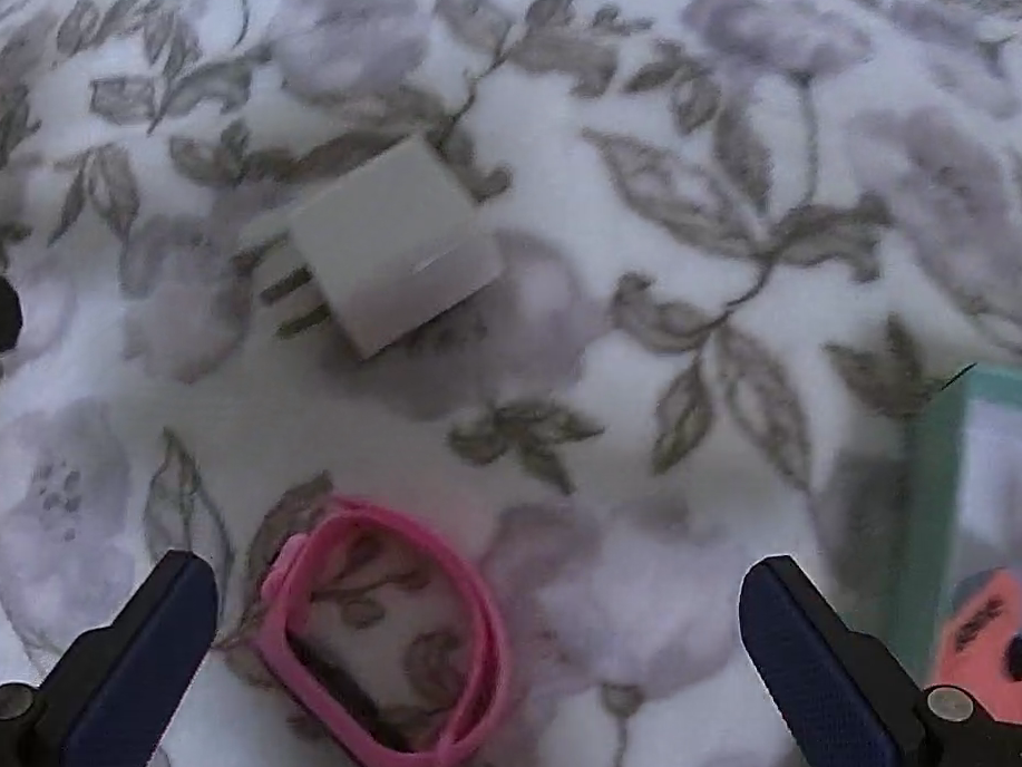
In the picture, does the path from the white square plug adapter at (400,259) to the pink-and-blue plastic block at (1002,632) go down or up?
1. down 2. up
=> 1.
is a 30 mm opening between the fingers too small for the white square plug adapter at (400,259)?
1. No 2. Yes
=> 2.
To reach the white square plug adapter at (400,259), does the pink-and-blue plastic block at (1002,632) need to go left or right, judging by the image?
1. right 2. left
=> 2.
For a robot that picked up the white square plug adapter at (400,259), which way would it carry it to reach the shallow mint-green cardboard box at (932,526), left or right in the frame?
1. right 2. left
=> 1.
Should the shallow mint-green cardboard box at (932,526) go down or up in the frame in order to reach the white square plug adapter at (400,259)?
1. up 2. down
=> 1.
